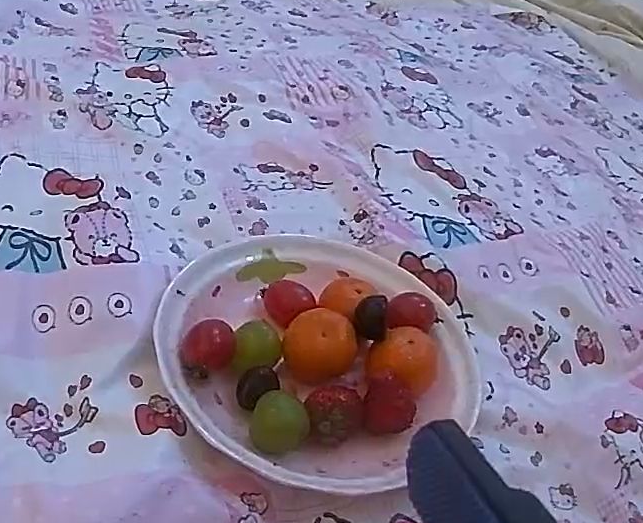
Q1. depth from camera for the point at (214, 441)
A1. 284 mm

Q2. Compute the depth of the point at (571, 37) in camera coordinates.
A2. 1010 mm

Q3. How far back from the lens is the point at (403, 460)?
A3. 326 mm

